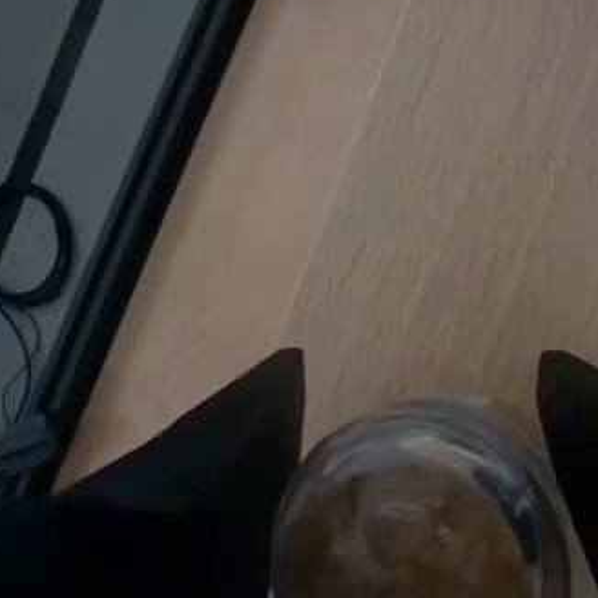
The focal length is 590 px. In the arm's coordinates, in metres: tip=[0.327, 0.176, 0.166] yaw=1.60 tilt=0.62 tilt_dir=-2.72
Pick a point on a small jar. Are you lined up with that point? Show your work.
Small jar: at (416, 442)
Going straight down, the gripper lands at: (450, 384)
Error right in the image ≈ 0.005 m, ignoring height (the point only appears left of the landing spot because of the viewpoint)
Error up in the image ≈ -0.009 m
Image right, in the arm's axes = (cos(yaw), sin(yaw)) = (cos(1.60), sin(1.60)) = (-0.029, 1.000)
Image up, in the arm's axes = (-sin(yaw), cos(yaw)) = (-1.000, -0.029)
Move = error right × image right + error up × image up = 0.005 × (-0.029, 1.000) + (-0.009) × (-1.000, -0.029) = (0.009, 0.005) m
New position = tip + move = (0.327, 0.176) + (0.009, 0.005) = (0.336, 0.181) m
Distance to move = √(0.009² + 0.005²) = 0.010 m
Lined up (within 0.02 m)? 0.010 < 0.02, so yes
